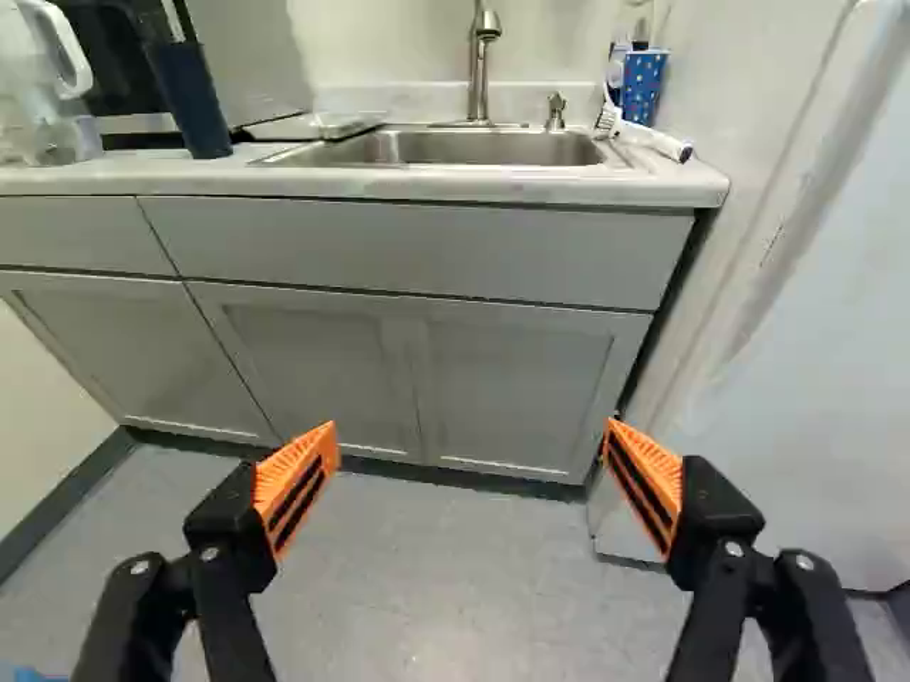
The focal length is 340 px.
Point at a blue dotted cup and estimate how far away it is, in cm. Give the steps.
Location: (643, 74)
Edge pixels: (623, 80), (660, 89)
Size in pixels = sqrt((660 - 623)^2 + (89 - 80)^2) = 38 px
True size ≈ 8.2 cm
Distance = focal length * true size / size in pixels = 340 * 8.2 / 38 = 73.4 cm
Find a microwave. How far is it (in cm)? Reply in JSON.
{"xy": [248, 41], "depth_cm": 71.0}
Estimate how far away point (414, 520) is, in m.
0.937
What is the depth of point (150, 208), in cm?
58.3
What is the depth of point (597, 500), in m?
0.883
